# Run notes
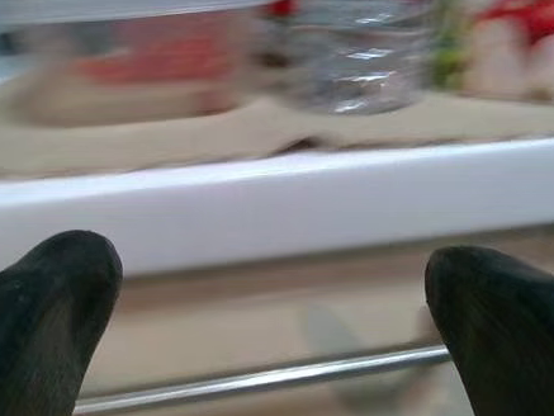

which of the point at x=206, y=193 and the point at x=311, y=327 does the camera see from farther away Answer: the point at x=311, y=327
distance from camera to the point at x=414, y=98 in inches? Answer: about 10 inches
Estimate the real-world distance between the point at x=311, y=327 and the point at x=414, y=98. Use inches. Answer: about 5 inches
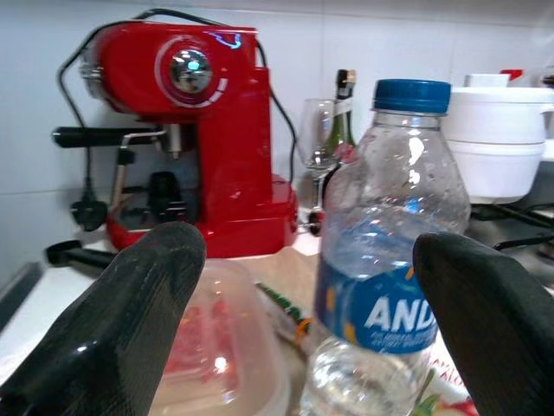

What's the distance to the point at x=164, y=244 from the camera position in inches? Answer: about 3 inches
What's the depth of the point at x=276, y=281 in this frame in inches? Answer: about 16 inches
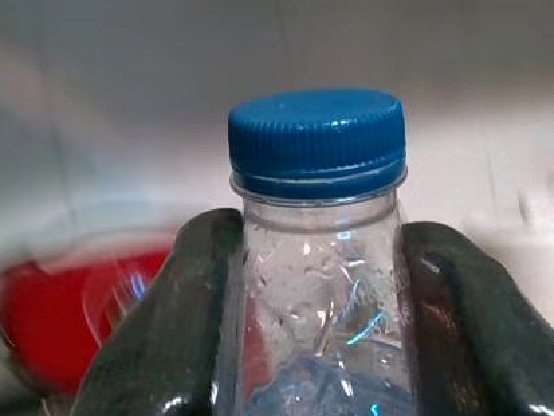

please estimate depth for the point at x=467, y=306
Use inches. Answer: about 3 inches
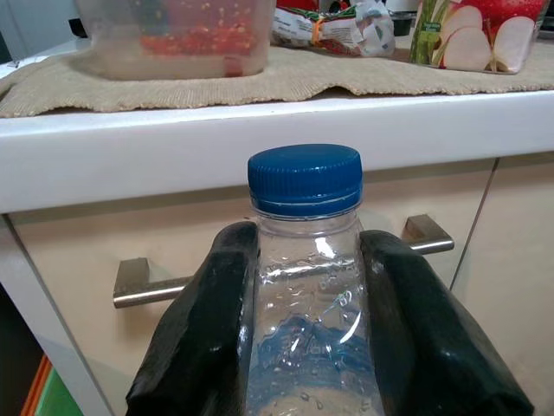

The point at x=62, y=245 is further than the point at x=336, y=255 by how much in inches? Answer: about 3 inches
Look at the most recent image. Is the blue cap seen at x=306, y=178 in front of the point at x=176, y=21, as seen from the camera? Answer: yep
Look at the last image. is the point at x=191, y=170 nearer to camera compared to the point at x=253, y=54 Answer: yep
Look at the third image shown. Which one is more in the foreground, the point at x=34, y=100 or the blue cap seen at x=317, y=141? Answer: the blue cap seen at x=317, y=141
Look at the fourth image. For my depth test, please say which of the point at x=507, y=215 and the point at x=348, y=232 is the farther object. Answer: the point at x=507, y=215
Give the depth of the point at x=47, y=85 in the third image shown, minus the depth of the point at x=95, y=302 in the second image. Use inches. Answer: 22 inches
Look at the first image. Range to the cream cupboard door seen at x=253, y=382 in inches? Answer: about 9 inches
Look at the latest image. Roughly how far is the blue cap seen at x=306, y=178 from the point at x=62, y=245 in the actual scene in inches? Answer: about 6 inches
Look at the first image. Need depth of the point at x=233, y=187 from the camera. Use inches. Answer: about 7 inches
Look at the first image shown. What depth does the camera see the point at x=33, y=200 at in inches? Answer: about 7 inches
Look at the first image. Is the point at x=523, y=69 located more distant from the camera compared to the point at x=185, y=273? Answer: yep
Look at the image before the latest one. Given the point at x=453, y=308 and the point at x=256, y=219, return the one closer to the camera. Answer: the point at x=453, y=308
